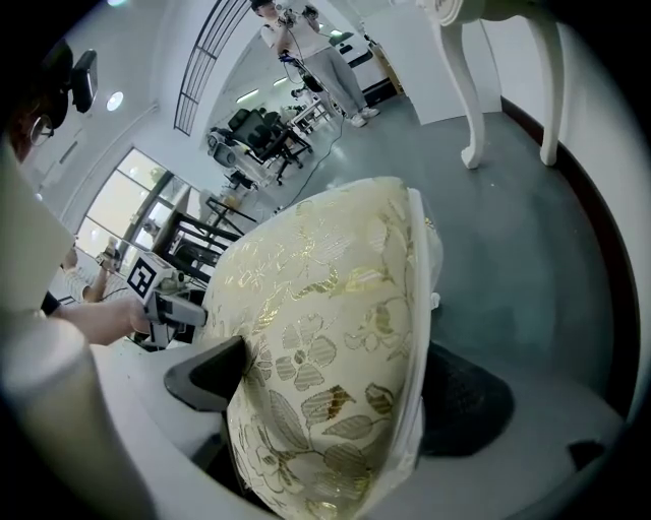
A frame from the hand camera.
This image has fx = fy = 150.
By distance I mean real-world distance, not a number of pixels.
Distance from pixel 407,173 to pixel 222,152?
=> 258.0 cm
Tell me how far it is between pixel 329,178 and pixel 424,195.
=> 80.8 cm
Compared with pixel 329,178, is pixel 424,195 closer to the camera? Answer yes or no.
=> Yes
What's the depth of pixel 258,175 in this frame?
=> 229.4 cm
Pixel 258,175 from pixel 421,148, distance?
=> 250.5 cm
